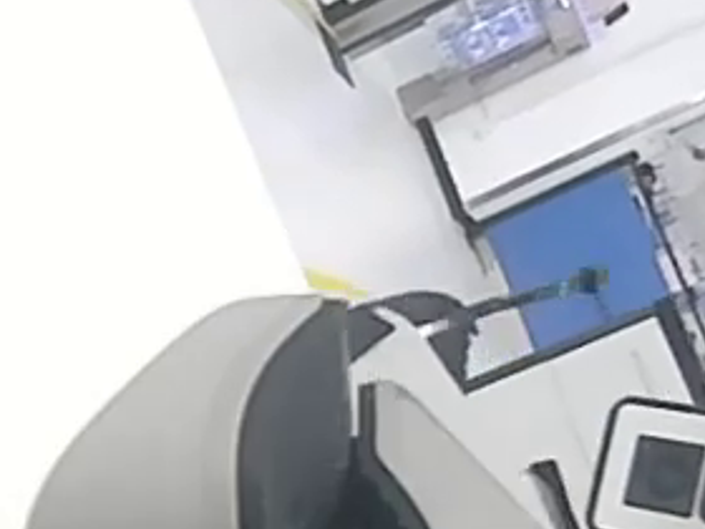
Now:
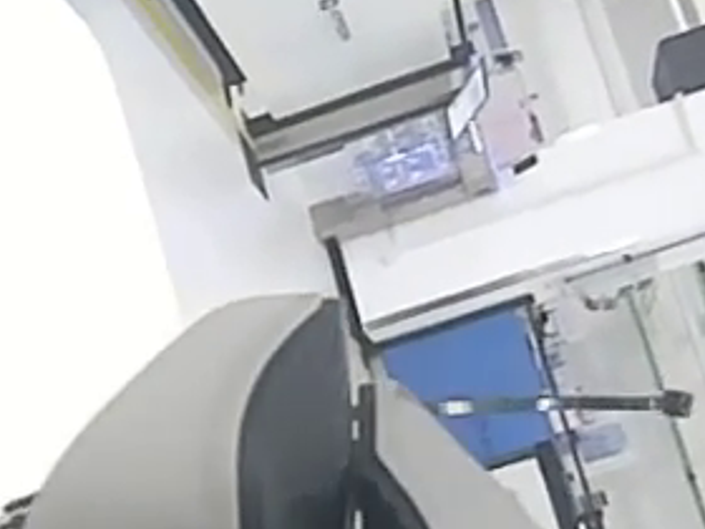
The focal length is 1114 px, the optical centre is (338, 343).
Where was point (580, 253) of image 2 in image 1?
[683, 101]
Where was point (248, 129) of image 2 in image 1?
[324, 16]
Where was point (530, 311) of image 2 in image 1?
[635, 168]
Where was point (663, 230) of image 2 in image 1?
out of view
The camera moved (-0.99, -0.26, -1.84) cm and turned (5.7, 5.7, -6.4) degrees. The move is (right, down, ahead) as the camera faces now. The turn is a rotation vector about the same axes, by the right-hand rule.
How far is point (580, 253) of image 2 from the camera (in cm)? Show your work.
In image 1: (683, 101)
Lens distortion: small
With the camera's turn undone = (683, 101) rotated by (-5.7, -5.7, 6.4) degrees = (578, 252)
Parallax in x = 578 - 580 = -2 px, too small to triangulate
Estimated depth ≈ 363.8 cm
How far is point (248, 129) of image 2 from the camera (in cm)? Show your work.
In image 1: (324, 16)
Lens distortion: small
With the camera's turn undone = (324, 16) rotated by (-5.7, -5.7, 6.4) degrees = (244, 126)
Parallax in x = 244 - 248 = -4 px, too small to triangulate
Estimated depth ≈ 335.8 cm
